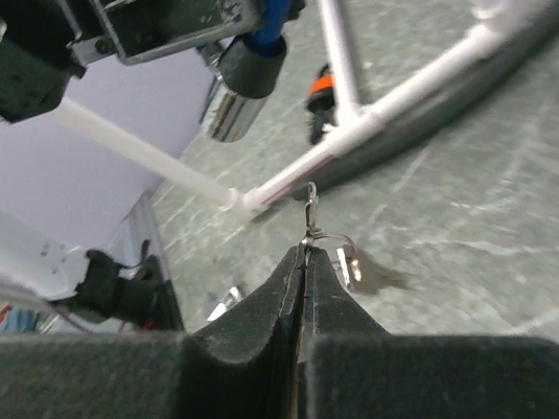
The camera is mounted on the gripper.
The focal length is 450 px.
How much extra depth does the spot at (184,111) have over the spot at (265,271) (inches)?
12.4 inches.
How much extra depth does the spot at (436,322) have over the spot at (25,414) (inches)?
13.3 inches.
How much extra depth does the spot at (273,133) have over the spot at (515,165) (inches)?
12.4 inches.
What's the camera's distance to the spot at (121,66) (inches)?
31.6 inches.
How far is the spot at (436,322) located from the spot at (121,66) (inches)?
26.8 inches.
